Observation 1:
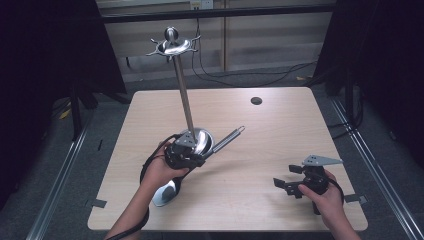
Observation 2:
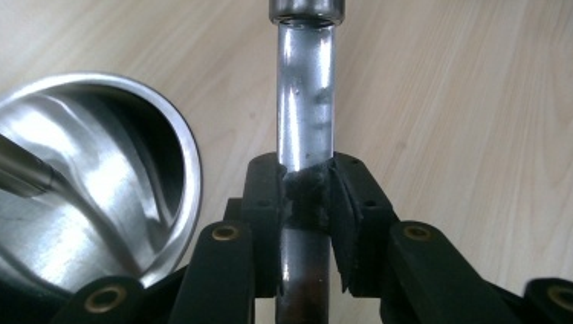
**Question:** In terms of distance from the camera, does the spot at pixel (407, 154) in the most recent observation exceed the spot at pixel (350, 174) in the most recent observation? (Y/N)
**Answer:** Y

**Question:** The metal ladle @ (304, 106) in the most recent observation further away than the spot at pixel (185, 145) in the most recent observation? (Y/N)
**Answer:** N

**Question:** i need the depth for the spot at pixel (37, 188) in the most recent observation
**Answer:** The spot at pixel (37, 188) in the most recent observation has a depth from the camera of 14.7 cm.

